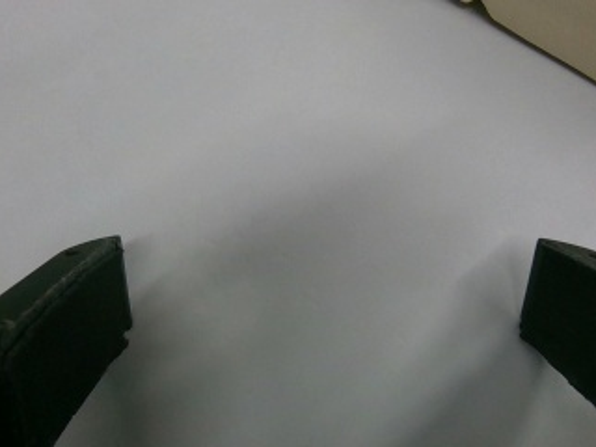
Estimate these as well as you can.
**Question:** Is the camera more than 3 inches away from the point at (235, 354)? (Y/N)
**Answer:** Y

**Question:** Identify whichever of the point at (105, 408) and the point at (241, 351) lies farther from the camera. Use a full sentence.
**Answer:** Comparing the point at (241, 351) and the point at (105, 408), the more distant object is the point at (241, 351).

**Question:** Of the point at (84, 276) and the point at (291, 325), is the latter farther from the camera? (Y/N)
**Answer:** Y

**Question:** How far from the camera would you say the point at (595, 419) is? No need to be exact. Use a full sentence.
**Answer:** From the viewpoint of this photo, the point at (595, 419) is 4 inches away.

